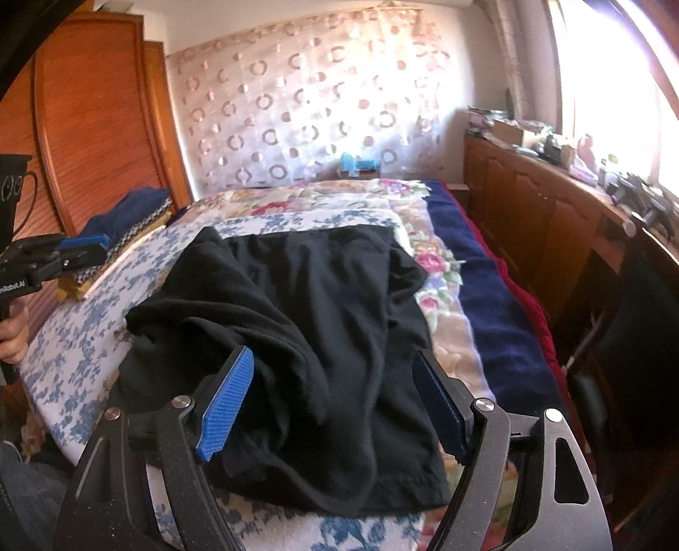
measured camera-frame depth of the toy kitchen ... not in view
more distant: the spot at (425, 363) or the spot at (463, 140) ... the spot at (463, 140)
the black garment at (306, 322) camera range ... 0.210m
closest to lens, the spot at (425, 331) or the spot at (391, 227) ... the spot at (425, 331)
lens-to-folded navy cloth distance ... 0.393m
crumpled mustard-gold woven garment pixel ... no crumpled mustard-gold woven garment visible
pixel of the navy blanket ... (488, 305)
